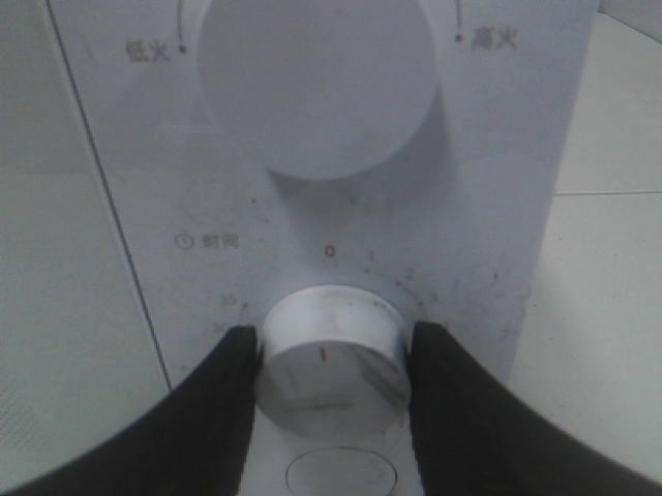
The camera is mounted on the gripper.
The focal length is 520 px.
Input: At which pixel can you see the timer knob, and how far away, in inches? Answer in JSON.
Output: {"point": [329, 372], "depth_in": 4.4}
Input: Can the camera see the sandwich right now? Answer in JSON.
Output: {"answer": false}
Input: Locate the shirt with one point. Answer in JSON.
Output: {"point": null}
